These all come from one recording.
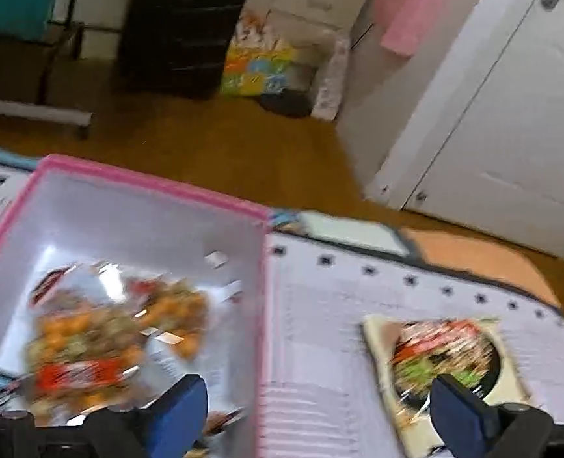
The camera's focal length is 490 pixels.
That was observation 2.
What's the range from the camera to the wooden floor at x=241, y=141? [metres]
1.54 m.
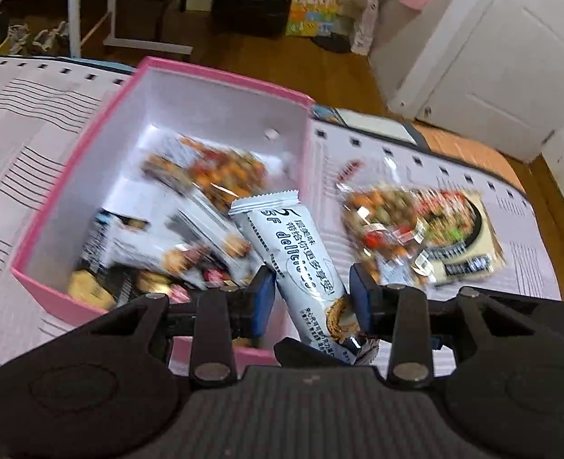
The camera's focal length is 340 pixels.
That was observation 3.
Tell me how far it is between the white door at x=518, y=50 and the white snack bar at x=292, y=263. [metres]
1.48 m.
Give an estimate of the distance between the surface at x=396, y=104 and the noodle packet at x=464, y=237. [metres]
1.10 m.
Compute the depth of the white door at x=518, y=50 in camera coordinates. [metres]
0.99 m.
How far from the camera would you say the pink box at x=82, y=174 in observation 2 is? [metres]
0.38 m.
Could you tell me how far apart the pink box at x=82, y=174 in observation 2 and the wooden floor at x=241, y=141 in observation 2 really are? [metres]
1.18 m.
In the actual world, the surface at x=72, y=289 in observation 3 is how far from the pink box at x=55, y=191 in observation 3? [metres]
0.10 m.
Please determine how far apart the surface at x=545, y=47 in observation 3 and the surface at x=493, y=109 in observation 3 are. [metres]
0.41 m.
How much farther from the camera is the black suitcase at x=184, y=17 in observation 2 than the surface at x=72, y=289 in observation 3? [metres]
1.11 m.
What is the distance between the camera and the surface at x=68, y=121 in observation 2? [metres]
1.23 m.
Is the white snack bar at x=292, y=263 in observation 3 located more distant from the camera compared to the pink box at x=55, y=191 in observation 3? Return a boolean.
False
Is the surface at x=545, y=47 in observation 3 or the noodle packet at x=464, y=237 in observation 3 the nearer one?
The noodle packet at x=464, y=237 in observation 3.
